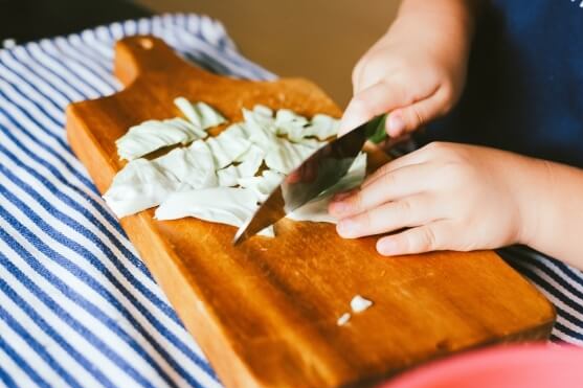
Euclidean the knife at pixel (318,181)–the wooden cutting board at pixel (297,267) = 5.5 cm
